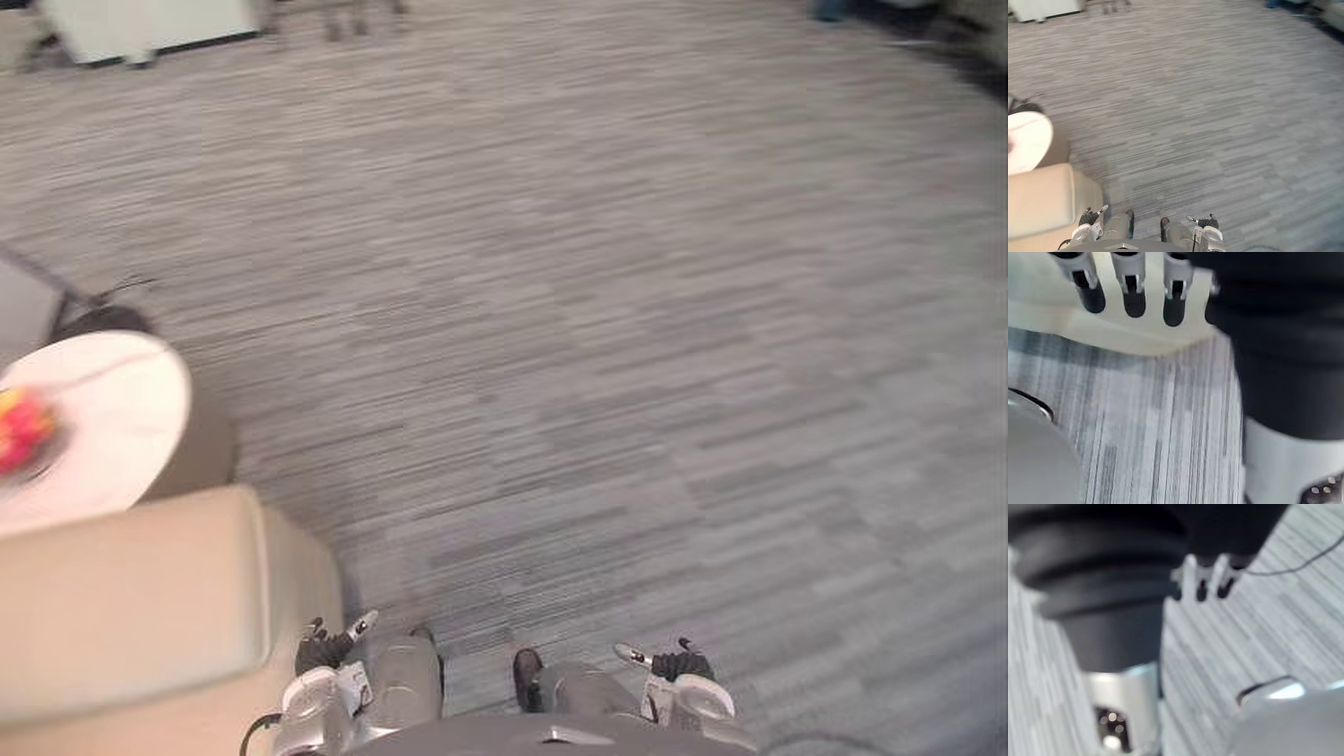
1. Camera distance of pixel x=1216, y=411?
That's 74.6 cm.
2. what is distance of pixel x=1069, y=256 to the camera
Maybe 12.7 cm.
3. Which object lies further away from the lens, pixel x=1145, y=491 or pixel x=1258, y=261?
Farther: pixel x=1145, y=491
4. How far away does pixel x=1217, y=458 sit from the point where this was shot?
Roughly 73.3 cm.
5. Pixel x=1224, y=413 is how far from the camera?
75.5 cm, roughly.
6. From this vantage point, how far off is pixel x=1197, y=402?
It's roughly 72.8 cm from the lens.
